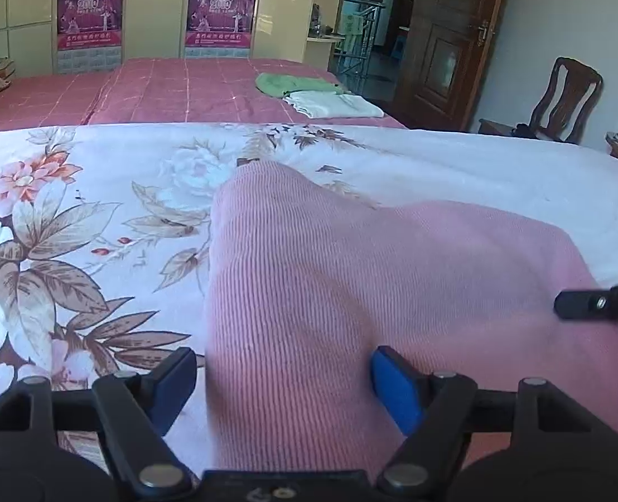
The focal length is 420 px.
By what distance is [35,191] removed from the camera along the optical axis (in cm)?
26.4

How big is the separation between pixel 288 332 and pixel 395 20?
4.809 m

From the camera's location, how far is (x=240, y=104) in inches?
47.22

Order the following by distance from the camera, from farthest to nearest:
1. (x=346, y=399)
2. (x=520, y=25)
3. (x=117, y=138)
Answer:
(x=520, y=25) > (x=117, y=138) > (x=346, y=399)

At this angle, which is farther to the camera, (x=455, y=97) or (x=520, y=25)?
(x=455, y=97)

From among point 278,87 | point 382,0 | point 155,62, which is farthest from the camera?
point 382,0

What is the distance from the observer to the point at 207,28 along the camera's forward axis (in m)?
2.069

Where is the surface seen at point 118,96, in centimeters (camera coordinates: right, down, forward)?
(-61.1, -50.8, 118.0)

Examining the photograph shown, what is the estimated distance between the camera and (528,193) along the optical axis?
0.393 m

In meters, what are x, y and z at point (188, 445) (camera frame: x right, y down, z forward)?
(-0.046, 0.075, 0.144)

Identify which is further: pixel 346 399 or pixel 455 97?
pixel 455 97

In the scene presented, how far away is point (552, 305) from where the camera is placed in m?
0.201

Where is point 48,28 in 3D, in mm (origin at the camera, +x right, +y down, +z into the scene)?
(-1417, -1249, 1721)

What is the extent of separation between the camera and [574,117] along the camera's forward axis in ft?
6.361

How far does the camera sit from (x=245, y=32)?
216.4cm

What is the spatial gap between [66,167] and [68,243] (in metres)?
0.106

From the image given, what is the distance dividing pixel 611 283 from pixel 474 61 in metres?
2.758

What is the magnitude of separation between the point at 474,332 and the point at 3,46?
2611 millimetres

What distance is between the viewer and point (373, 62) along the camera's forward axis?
419.8cm

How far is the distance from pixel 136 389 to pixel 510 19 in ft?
10.080

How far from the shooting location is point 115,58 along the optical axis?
197.6cm

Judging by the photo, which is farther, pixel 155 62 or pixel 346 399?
pixel 155 62

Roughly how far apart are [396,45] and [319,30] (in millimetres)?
2091
